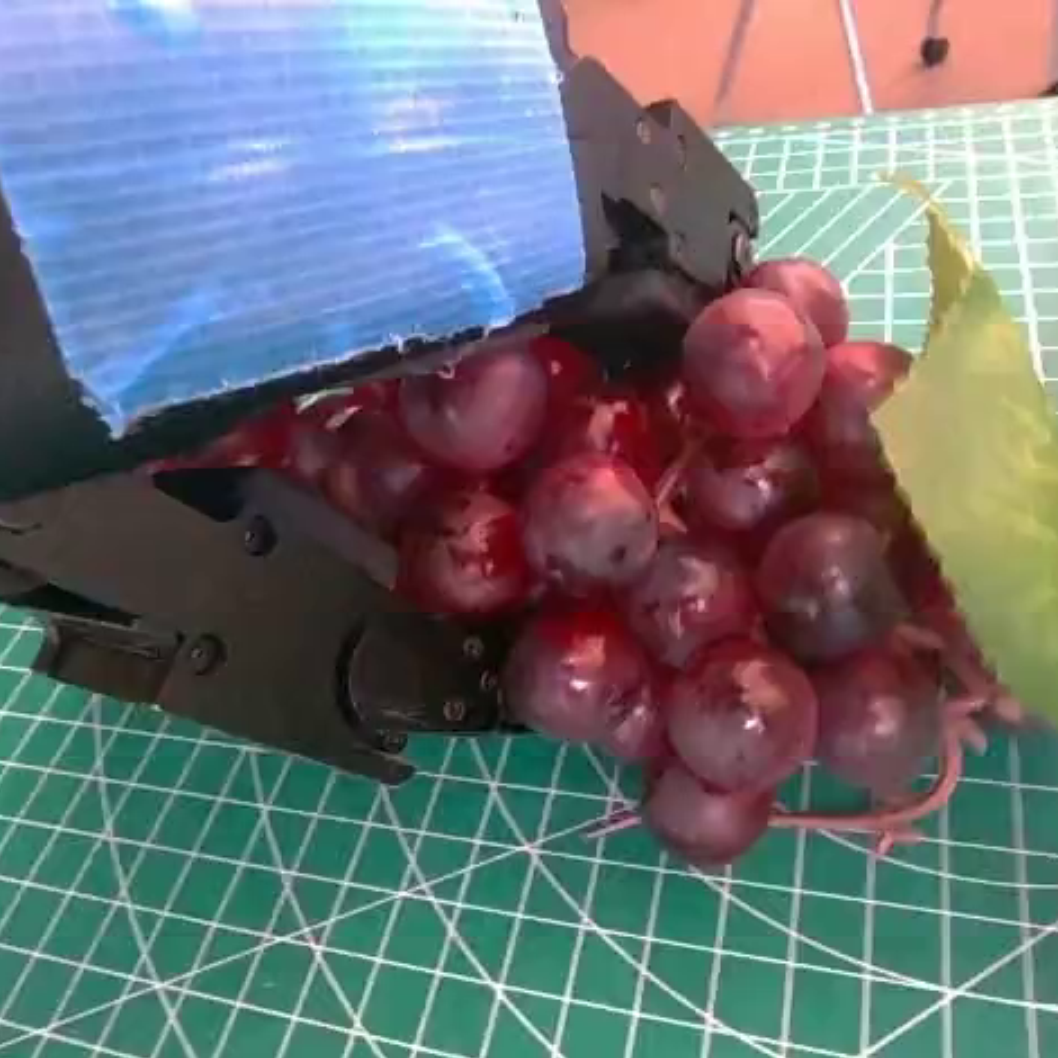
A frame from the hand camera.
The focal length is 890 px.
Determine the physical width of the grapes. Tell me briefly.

The grapes measures 1.5 cm across.

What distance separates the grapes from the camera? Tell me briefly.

The range from the camera to the grapes is 10.9 cm.

